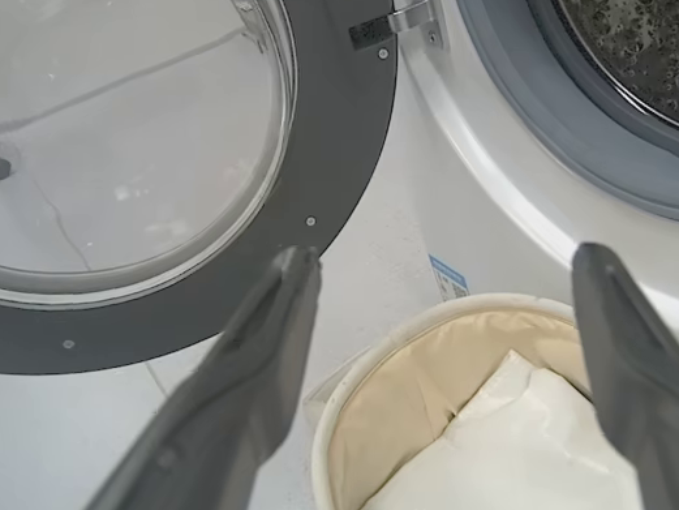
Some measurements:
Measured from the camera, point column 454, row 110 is 55.7 cm away.
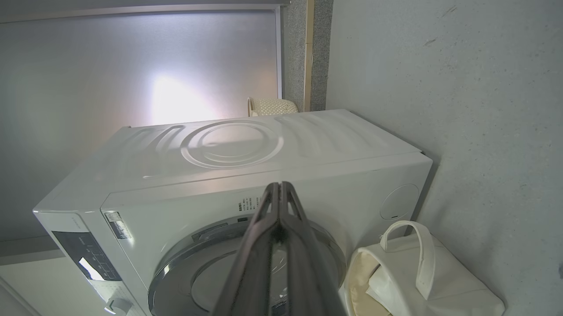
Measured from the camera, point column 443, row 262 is 46.1 cm away.
